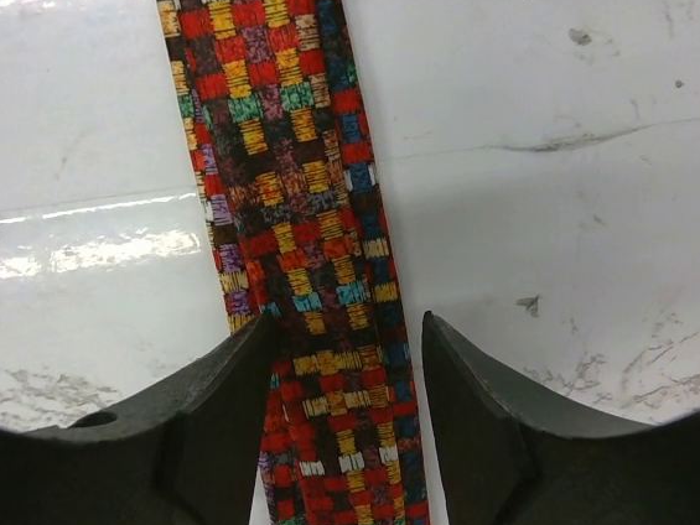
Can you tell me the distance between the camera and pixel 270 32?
0.121 metres

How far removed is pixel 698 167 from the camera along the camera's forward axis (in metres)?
0.159

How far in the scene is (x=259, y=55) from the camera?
0.402ft

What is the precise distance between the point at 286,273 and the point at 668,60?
5.27 inches

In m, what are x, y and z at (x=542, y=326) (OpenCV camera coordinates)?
(0.067, 0.022, 0.168)

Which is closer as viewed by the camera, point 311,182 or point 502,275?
point 311,182

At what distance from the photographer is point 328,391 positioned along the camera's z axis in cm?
15.3

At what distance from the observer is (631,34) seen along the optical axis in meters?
0.144

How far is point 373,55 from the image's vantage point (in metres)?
0.136

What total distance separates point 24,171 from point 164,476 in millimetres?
108

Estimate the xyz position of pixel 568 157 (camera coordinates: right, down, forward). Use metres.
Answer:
(0.069, -0.033, 0.152)

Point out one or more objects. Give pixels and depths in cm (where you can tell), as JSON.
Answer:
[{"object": "red-and-orange patterned tie", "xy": [291, 212]}, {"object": "marble table", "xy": [601, 212], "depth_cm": 15.9}]

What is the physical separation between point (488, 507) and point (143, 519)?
0.177ft

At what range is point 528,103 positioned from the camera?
146mm

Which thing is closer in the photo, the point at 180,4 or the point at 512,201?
the point at 180,4

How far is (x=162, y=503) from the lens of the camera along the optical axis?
65mm

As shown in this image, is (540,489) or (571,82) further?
(571,82)

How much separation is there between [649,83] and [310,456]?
0.527 feet
